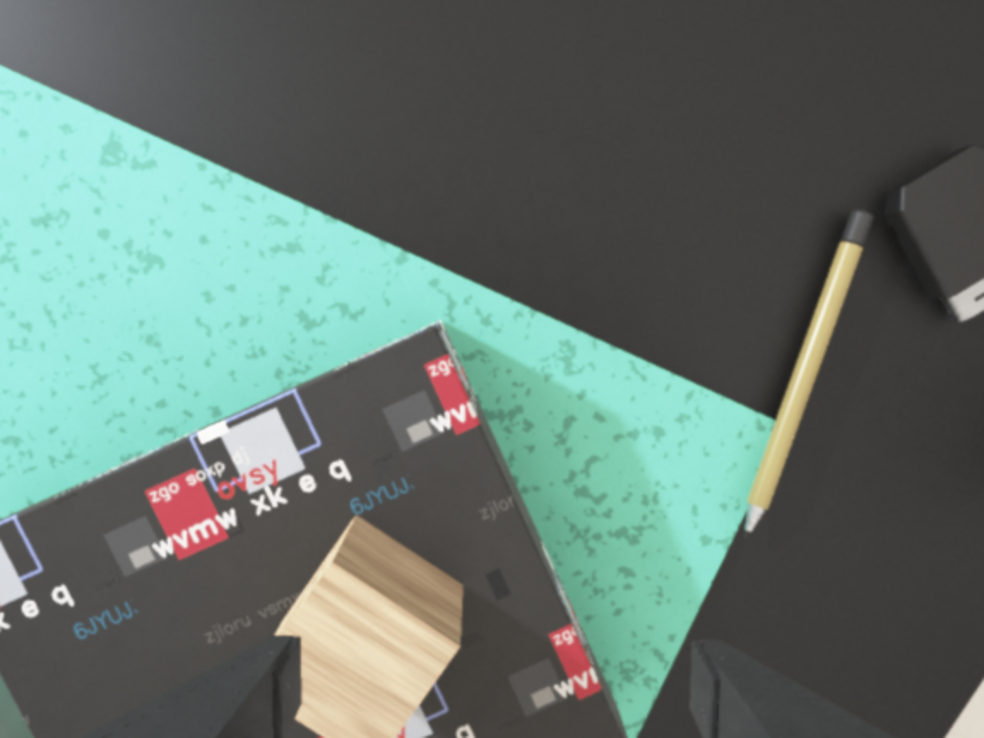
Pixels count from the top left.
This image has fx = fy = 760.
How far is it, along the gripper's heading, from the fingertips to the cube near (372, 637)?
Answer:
2.8 centimeters
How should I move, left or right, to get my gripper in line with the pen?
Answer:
right
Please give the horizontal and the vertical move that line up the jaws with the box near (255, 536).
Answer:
6.9 centimeters to the left; 0.5 centimeters up
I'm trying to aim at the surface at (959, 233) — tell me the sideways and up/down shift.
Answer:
14.9 centimeters to the right; 9.3 centimeters up
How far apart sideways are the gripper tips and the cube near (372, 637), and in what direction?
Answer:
3.0 centimeters to the left
